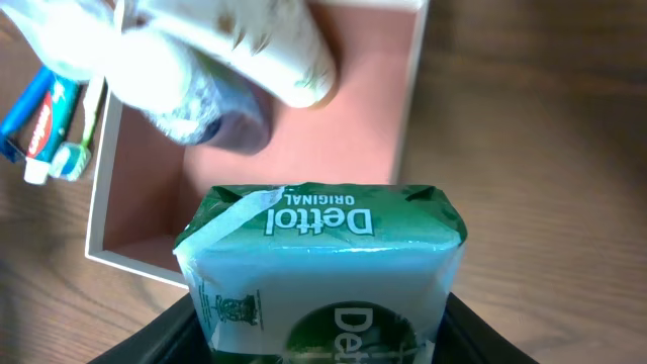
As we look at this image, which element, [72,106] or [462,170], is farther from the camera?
[72,106]

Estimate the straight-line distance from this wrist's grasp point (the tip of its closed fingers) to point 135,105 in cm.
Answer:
14.7

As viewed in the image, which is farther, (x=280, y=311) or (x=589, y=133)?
(x=589, y=133)

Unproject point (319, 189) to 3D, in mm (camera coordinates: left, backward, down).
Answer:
(0, -72, 2)

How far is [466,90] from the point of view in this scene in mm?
256

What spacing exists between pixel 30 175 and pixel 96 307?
145mm

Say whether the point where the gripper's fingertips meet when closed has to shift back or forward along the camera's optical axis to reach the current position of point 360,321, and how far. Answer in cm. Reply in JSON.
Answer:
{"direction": "back", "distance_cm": 3.2}

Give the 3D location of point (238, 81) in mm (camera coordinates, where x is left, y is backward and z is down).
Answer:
(59, -233, -71)

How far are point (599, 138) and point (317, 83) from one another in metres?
0.211

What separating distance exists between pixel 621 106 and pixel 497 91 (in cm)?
8.4

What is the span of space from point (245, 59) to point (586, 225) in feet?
0.871

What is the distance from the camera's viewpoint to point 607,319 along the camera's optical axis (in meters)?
0.239

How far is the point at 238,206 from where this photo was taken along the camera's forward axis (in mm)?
68

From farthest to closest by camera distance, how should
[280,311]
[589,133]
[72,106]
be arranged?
1. [72,106]
2. [589,133]
3. [280,311]

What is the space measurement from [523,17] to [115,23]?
0.895 feet

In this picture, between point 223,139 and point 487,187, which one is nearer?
point 223,139

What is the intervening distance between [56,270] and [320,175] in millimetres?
293

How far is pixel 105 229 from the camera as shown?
0.226m

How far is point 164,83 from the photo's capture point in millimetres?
169

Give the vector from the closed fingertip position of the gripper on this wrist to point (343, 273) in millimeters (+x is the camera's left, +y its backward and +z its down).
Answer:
(-4, 36, -18)

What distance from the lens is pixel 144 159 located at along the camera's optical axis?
25.2 centimetres

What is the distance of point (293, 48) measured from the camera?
181mm

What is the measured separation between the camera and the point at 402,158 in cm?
26.6

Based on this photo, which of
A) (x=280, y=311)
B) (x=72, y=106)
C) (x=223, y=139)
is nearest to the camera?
(x=280, y=311)

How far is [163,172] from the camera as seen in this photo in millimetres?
277

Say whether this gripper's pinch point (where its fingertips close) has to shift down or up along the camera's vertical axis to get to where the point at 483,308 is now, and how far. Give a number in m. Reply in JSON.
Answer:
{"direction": "down", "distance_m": 0.066}

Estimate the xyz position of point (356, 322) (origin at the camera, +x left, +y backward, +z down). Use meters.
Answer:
(-0.007, -0.063, 0.027)
